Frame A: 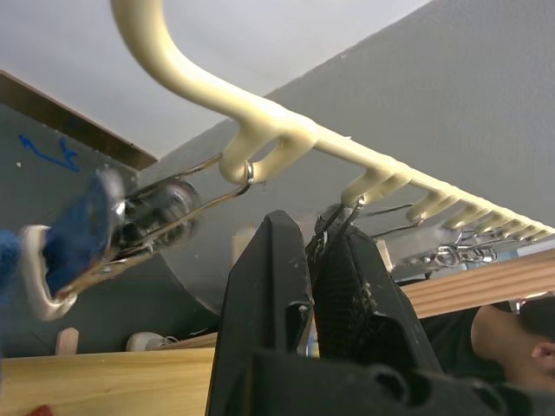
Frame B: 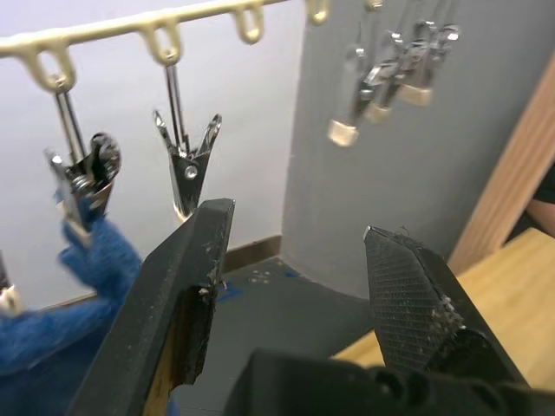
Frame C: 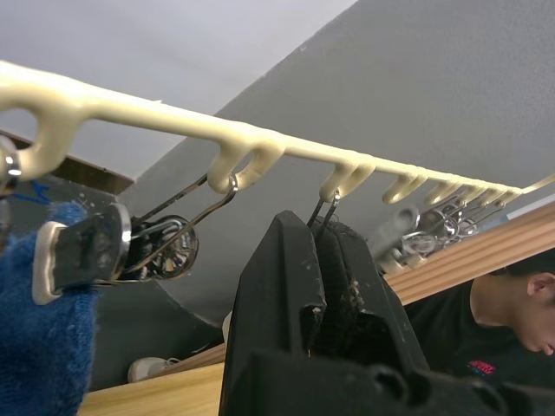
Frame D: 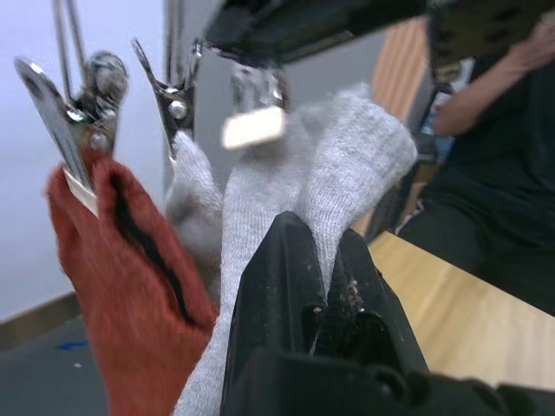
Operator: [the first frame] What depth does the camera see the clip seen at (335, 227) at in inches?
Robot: 3.4
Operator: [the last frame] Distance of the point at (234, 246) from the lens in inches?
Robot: 3.9
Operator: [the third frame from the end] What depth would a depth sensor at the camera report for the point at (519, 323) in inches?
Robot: 12.0
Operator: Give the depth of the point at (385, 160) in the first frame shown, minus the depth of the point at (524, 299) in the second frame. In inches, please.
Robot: -9.1
